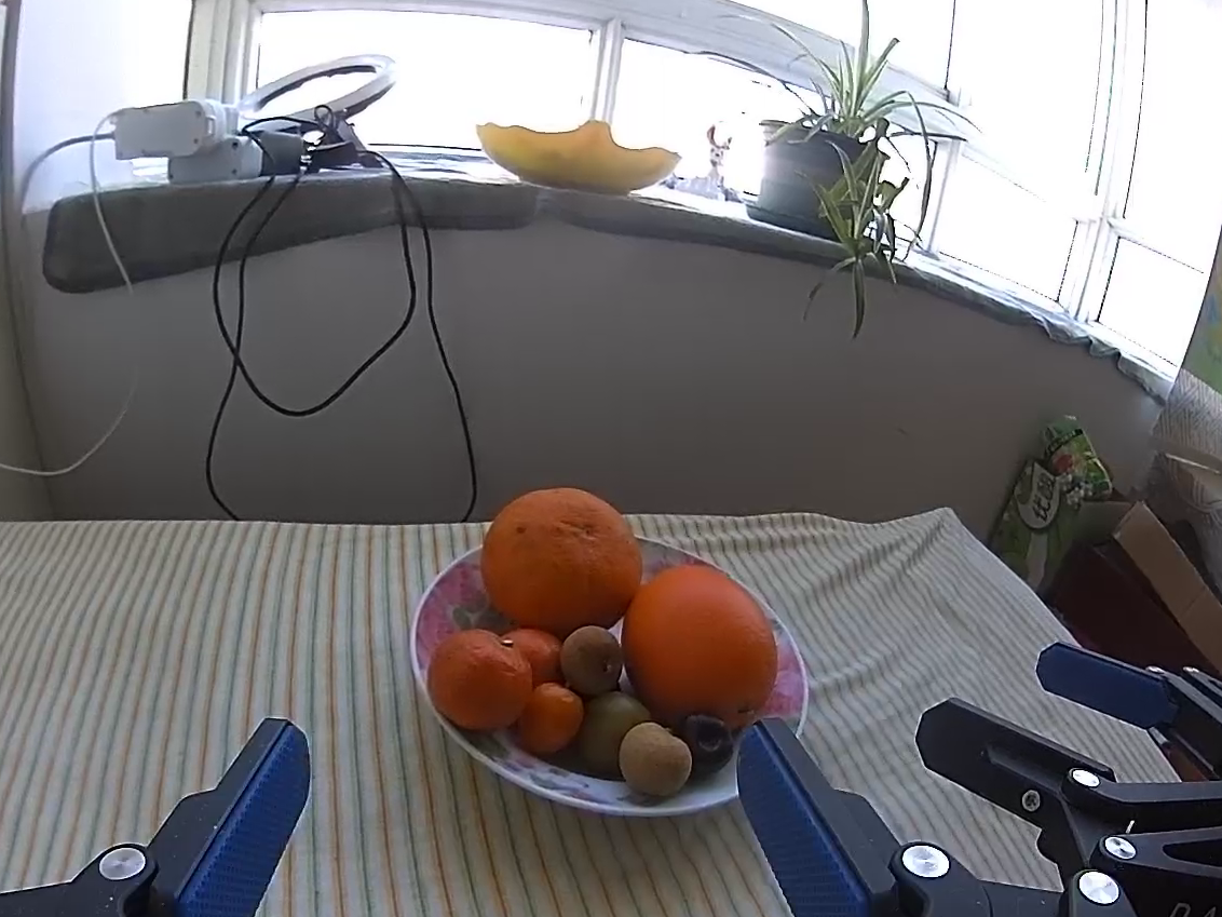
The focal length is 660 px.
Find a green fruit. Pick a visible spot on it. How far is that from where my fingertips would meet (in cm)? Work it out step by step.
Where the fingertips would meet: pixel (522, 722), depth ≈ 13.1 cm
Green fruit: pixel (611, 716), depth ≈ 24.8 cm
Ahead = object depth − fingertip depth = 24.8 − 13.1 = 11.7 cm
Right of the fingertips ≈ 3.4 cm
Down from the fingertips ≈ 2.9 cm
Straight-line distance = √(ahead² + right² + down²) = √(11.7² + 3.4² + 2.9²) = 12.5 cm
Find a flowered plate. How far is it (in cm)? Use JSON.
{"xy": [456, 604], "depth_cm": 30.4}
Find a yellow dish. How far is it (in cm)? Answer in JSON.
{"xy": [587, 160], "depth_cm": 46.1}
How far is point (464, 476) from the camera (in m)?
0.605
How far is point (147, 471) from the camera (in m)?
0.531
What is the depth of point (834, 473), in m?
0.676
